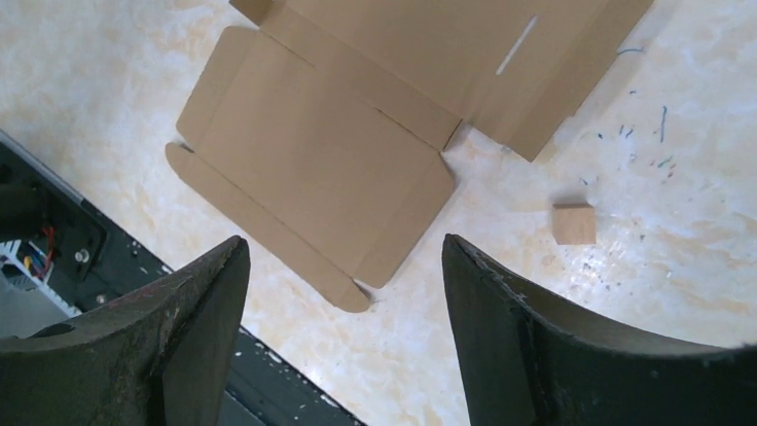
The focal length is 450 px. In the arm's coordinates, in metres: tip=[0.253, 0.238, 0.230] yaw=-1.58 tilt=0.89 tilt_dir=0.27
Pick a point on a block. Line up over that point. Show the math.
Block: at (573, 220)
Where the gripper would land: (437, 202)
Error right in the image ≈ 0.096 m
Error up in the image ≈ -0.008 m
Image right, in the arm's axes = (cos(yaw), sin(yaw)) = (cos(-1.58), sin(-1.58)) = (-0.009, -1.000)
Image up, in the arm's axes = (-sin(yaw), cos(yaw)) = (1.000, -0.009)
Move = error right × image right + error up × image up = 0.096 × (-0.009, -1.000) + (-0.008) × (1.000, -0.009) = (-0.009, -0.096) m
New position = tip + move = (0.253, 0.238) + (-0.009, -0.096) = (0.244, 0.142) m
Distance to move = √((-0.009)² + (-0.096)²) = 0.096 m
Lined up to begin with (within 0.02 m)? 0.096 ≥ 0.02, so no
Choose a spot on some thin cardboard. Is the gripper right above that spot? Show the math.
Thin cardboard: at (434, 30)
Where the gripper would land: (437, 202)
Error right in the image ≈ -0.002 m
Error up in the image ≈ 0.134 m
Image right, in the arm's axes = (cos(yaw), sin(yaw)) = (cos(-1.58), sin(-1.58)) = (-0.009, -1.000)
Image up, in the arm's axes = (-sin(yaw), cos(yaw)) = (1.000, -0.009)
Move = error right × image right + error up × image up = -0.002 × (-0.009, -1.000) + 0.134 × (1.000, -0.009) = (0.134, 0.001) m
New position = tip + move = (0.253, 0.238) + (0.134, 0.001) = (0.387, 0.239) m
Distance to move = √(0.134² + 0.001²) = 0.134 m
Lined up (within 0.02 m)? 0.134 ≥ 0.02, so no
